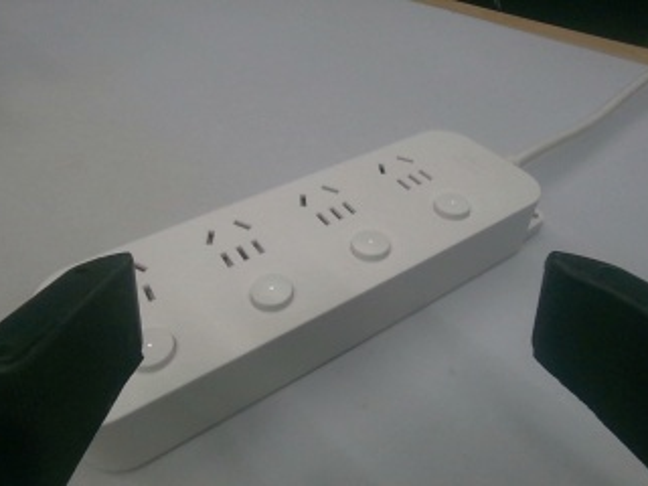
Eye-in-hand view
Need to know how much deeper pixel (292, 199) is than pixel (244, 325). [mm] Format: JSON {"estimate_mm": 46}
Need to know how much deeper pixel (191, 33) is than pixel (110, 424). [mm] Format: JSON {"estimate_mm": 293}
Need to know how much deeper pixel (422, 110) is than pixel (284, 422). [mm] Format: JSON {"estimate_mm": 161}
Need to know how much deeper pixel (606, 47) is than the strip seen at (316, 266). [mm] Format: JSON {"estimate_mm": 248}
